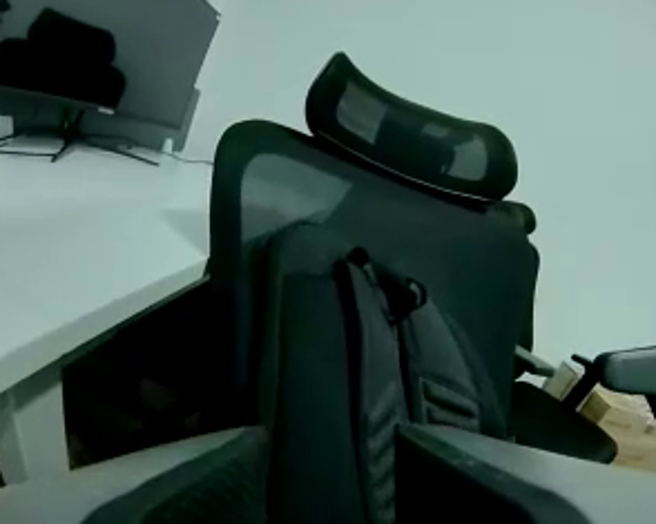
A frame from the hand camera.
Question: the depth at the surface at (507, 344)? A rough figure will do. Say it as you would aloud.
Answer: Fifty-two centimetres

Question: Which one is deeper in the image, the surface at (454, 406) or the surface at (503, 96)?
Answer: The surface at (503, 96)

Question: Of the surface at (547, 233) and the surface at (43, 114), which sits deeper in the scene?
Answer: The surface at (547, 233)

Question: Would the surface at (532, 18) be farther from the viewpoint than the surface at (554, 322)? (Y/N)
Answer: N

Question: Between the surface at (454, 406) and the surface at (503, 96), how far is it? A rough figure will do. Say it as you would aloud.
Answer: One hundred fifty-two centimetres

